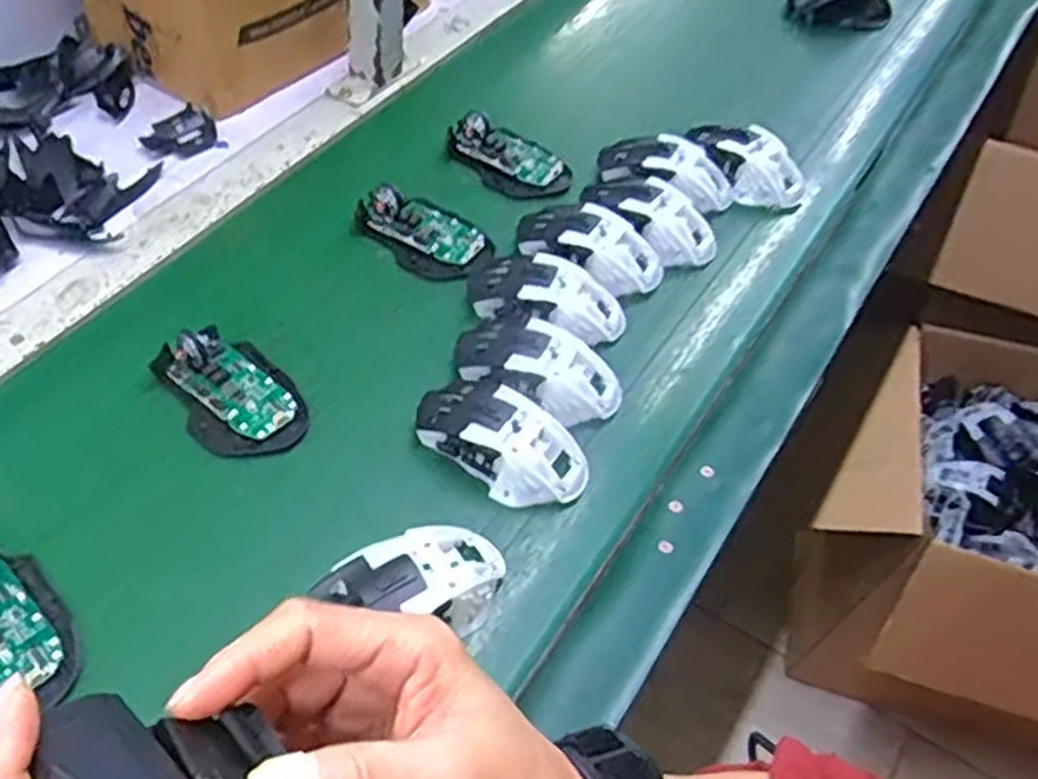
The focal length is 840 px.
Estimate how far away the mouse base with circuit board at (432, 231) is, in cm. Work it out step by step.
Edges: (357, 202), (480, 260)
Physical size ≈ 10.6 cm
Apparent size = √((480 - 357)² + (260 - 202)²) = 136 px
Depth = focal length × physical size / apparent size = 840 × 10.6 / 136 = 65.5 cm
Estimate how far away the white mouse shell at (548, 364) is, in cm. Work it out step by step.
Edges: (461, 335), (620, 407)
Physical size ≈ 11.9 cm
Apparent size = √((620 - 461)² + (407 - 335)²) = 175 px
Depth = focal length × physical size / apparent size = 840 × 11.9 / 175 = 57.1 cm
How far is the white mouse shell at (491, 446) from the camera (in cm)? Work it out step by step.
Edges: (430, 391), (576, 502)
Physical size ≈ 11.7 cm
Apparent size = √((576 - 430)² + (502 - 391)²) = 183 px
Depth = focal length × physical size / apparent size = 840 × 11.7 / 183 = 53.7 cm
